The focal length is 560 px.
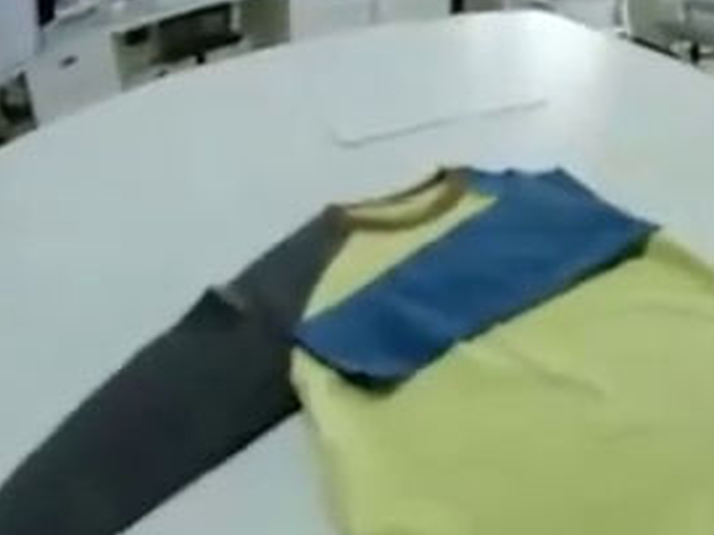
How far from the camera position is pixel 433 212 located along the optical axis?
50.0 cm

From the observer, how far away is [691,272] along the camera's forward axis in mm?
390

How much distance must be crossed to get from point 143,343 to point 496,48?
2.703 ft

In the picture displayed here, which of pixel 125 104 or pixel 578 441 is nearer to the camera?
pixel 578 441

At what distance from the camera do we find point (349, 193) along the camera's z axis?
55.2 cm

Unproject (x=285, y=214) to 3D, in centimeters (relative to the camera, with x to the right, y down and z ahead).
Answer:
(-7.0, -5.0, 53.3)

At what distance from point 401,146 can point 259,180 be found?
0.164m

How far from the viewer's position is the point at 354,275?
1.439 feet

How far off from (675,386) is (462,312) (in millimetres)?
155

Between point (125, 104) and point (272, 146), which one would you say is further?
point (125, 104)

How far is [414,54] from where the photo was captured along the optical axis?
96.2 cm

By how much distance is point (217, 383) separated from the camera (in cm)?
36.8

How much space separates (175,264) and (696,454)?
17.37 inches

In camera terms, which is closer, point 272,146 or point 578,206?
point 578,206

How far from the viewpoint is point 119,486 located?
0.310 metres

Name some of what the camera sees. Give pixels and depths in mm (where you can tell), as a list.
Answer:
- round white table [17,304]
- yellow long-sleeved cloth shirt [583,491]: 258 mm

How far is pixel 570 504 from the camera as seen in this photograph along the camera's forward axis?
253 mm

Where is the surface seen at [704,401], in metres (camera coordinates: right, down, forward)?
(0.213, 0.082, 0.290)
